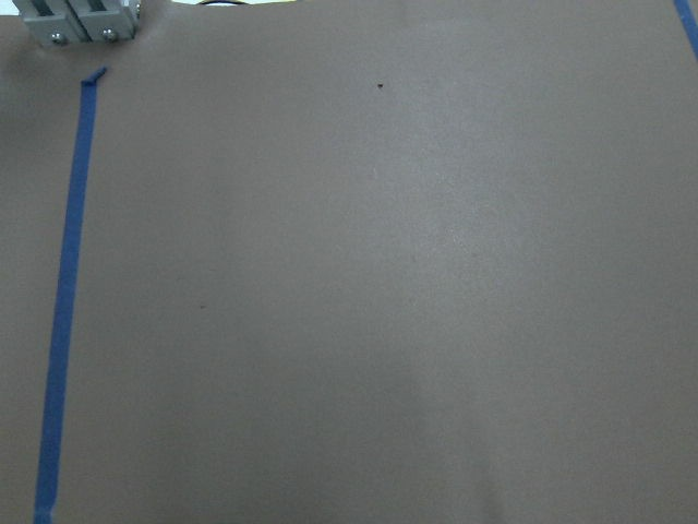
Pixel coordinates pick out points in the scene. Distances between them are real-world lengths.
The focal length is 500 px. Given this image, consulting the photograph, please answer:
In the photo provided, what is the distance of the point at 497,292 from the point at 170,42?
0.27 meters

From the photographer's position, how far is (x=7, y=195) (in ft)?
0.97

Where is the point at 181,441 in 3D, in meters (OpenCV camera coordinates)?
(-0.082, 0.089, 0.246)

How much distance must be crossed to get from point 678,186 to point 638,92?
6.9 cm

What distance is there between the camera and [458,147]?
0.31 m

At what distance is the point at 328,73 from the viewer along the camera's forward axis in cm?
32.8

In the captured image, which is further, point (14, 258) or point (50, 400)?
point (14, 258)

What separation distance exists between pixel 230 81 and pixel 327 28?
2.99 inches

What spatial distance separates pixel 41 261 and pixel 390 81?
23.4 cm

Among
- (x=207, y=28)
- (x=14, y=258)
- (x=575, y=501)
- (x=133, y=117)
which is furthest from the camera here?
(x=207, y=28)

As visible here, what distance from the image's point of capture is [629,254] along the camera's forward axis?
282mm

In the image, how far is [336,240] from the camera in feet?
0.94

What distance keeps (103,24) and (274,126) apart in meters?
0.13

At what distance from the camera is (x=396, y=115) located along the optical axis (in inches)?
12.45

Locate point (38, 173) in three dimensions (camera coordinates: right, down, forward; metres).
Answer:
(-0.187, -0.052, 0.301)

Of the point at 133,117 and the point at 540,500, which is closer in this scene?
the point at 540,500

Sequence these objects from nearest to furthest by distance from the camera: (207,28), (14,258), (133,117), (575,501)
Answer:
(575,501), (14,258), (133,117), (207,28)

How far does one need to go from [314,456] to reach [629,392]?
16.2cm

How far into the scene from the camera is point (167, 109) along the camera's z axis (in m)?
0.32

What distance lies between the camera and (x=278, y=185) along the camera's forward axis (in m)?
0.30

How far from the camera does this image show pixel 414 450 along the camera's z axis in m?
0.24

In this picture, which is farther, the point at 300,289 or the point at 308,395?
the point at 300,289

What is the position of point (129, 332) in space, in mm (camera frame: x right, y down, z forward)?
(-117, 38, 266)
